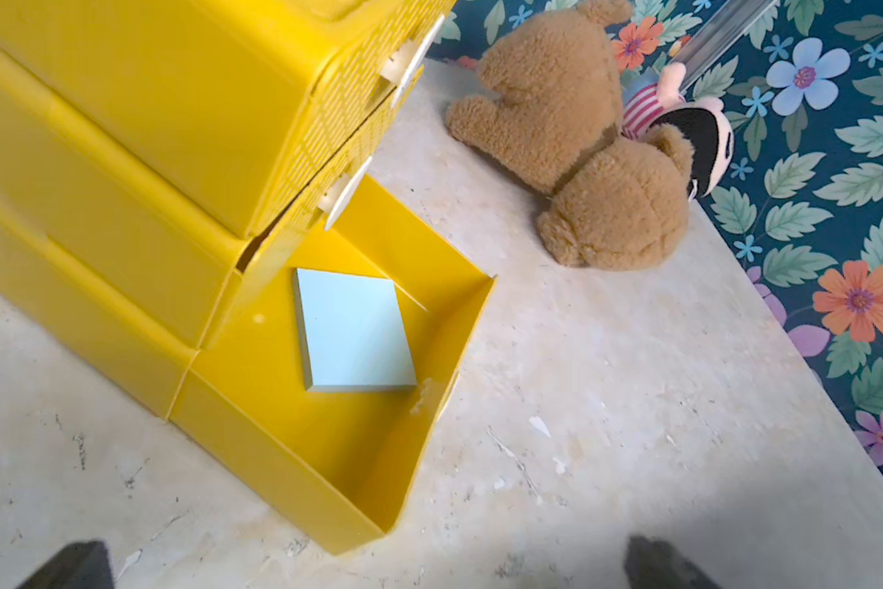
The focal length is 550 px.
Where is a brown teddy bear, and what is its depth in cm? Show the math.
Position in the image: (613, 180)
Opposite edges: (522, 26), (626, 269)
Size in the image = √((626 − 522)² + (269 − 26)²) = 264 px
True size ≈ 22.4 cm
Distance = focal length × true size ÷ size in the image = 550 × 22.4 ÷ 264 = 46.7 cm
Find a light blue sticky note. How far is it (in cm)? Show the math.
Position in the image: (350, 317)
Opposite edges: (349, 275), (361, 390)
Size in the image = √((361 − 349)² + (390 − 275)²) = 116 px
True size ≈ 7.7 cm
Distance = focal length × true size ÷ size in the image = 550 × 7.7 ÷ 116 = 36.5 cm
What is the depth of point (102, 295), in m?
0.238
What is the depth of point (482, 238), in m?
0.504
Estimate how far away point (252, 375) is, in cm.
32.3
